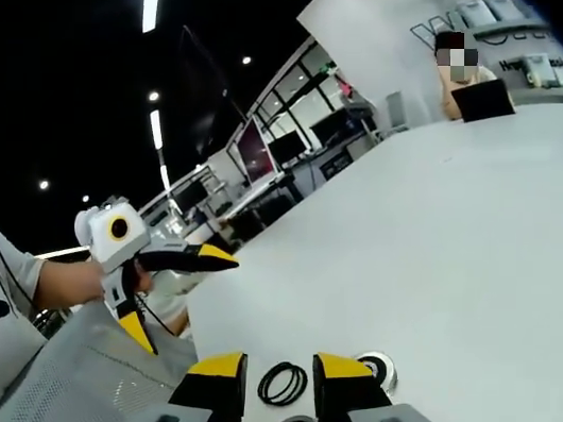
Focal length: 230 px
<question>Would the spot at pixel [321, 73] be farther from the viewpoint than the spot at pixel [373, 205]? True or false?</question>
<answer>true</answer>
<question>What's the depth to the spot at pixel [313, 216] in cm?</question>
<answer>55.6 centimeters</answer>
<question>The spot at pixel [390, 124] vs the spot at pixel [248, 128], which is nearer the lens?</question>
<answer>the spot at pixel [248, 128]</answer>
